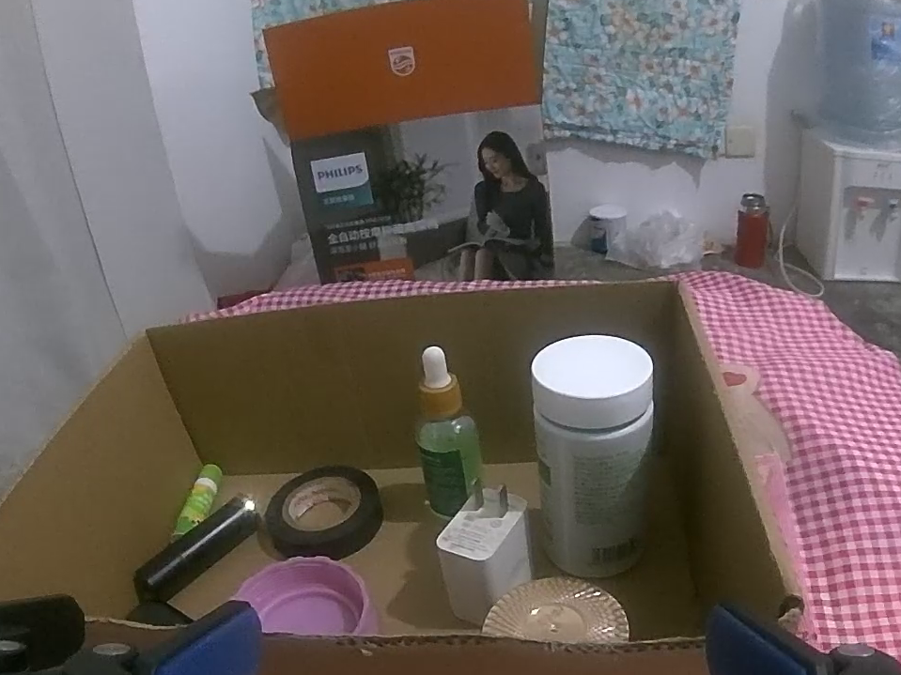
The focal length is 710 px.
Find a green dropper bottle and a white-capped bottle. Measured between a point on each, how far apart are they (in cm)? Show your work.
Green dropper bottle: at (446, 438), depth ≈ 33.9 cm
White-capped bottle: at (594, 457), depth ≈ 27.8 cm
Offset across the image ≈ 6.2 cm
Depth offset = 33.9 − 27.8 = 6.1 cm
Straight-line distance = √(offset across the image² + depth offset²) = √(6.2² + 6.1²) = 8.7 cm
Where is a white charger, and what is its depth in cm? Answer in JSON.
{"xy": [484, 560], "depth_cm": 28.0}
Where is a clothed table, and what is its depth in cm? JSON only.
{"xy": [867, 476], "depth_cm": 33.9}
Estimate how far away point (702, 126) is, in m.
1.56
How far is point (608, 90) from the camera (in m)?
1.54
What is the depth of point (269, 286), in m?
1.67
